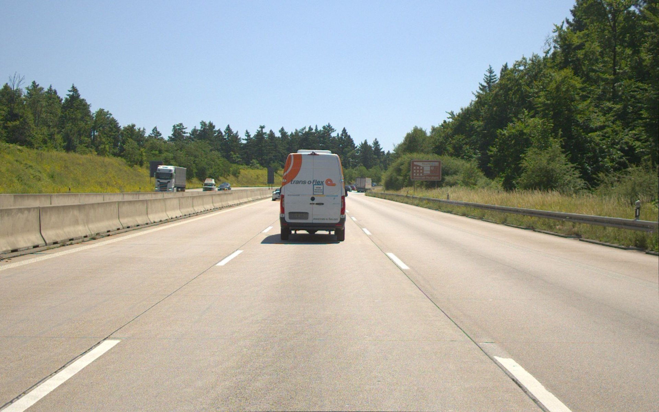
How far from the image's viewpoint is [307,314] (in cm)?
1467

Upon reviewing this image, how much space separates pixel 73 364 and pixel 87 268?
11.9 meters

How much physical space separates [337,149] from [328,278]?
16895 millimetres

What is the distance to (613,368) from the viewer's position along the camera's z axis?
1043 centimetres

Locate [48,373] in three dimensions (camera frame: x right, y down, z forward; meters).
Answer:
(-2.30, 1.40, 9.69)

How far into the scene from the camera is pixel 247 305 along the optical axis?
15578 millimetres

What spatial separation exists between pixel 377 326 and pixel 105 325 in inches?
121

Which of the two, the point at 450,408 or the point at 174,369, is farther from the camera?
the point at 174,369

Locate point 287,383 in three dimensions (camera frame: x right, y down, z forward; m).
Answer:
(-0.32, 1.42, 9.30)

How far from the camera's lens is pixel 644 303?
55.1 ft

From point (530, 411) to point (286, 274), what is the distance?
13.1 metres

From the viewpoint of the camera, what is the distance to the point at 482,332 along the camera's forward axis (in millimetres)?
13062

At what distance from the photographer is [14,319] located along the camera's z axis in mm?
13533

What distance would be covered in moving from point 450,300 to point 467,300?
9.6 inches

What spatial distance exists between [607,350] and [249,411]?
488cm

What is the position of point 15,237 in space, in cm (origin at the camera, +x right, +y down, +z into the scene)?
(-709, 81, 2675)

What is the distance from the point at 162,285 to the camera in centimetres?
1881

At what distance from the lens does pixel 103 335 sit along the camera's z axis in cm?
1217

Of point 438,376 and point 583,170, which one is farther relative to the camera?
point 583,170

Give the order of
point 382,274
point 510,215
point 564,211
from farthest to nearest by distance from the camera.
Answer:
point 510,215 > point 564,211 > point 382,274

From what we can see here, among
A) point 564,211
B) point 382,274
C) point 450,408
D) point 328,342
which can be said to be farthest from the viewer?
point 564,211

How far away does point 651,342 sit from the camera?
1231cm

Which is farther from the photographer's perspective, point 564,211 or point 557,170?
point 557,170
